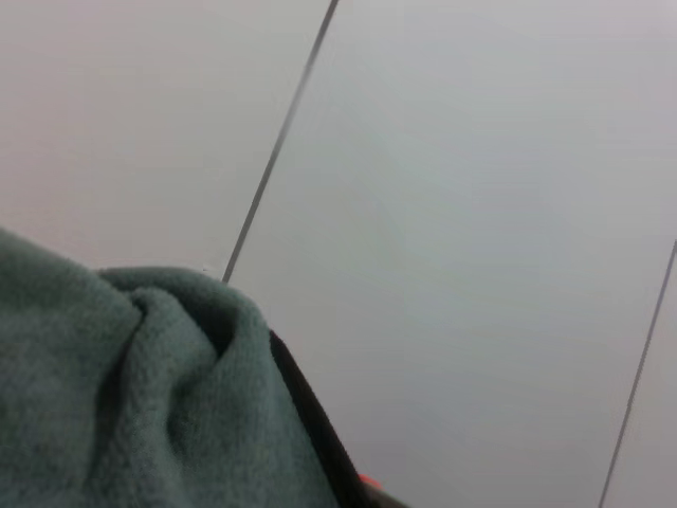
[INFO] Distance (point 365,282, point 117,72) (mm): 197
[INFO] point 332,112 camera distance (mm): 417
[INFO] camera range gap point 515,22 over point 117,72 (mm): 132
[INFO] point 244,125 z-depth (mm): 389
[INFO] point 365,282 depth (mm): 429
[INFO] distance from point 130,115 to point 427,138 (mm): 202
